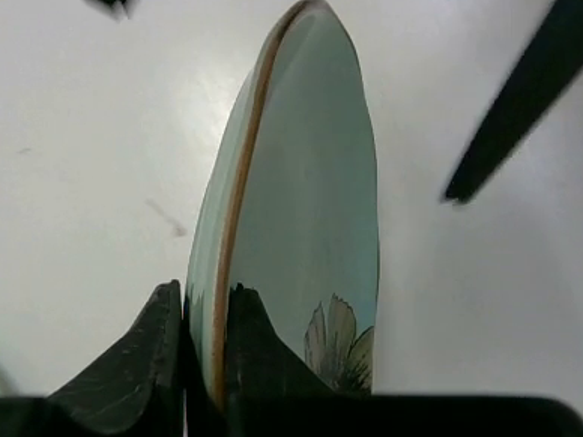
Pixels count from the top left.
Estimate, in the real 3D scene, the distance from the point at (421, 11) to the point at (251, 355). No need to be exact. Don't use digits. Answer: thirty-five centimetres
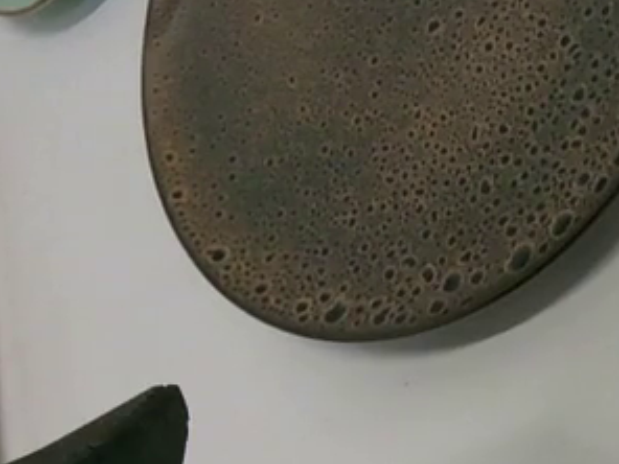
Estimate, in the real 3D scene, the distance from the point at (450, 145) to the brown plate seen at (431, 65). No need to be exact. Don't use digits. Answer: three centimetres
